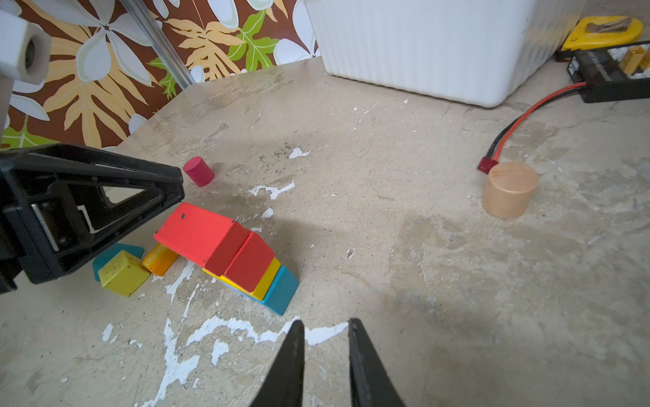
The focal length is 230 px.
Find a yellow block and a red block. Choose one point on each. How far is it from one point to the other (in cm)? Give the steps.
Yellow block: at (123, 274), depth: about 23.9 cm
Red block: at (199, 233), depth: about 13.8 cm
Difference in the image plane: about 14.6 cm
Depth difference = 23.9 - 13.8 = 10.1 cm
Distance = sqrt(difference in the image plane^2 + depth difference^2) = sqrt(14.6^2 + 10.1^2) = 17.8 cm
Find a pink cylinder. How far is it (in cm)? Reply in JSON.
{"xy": [197, 170], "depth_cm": 32.5}
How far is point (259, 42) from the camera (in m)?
0.605
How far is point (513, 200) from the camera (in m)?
0.162
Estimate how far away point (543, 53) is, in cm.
24.2
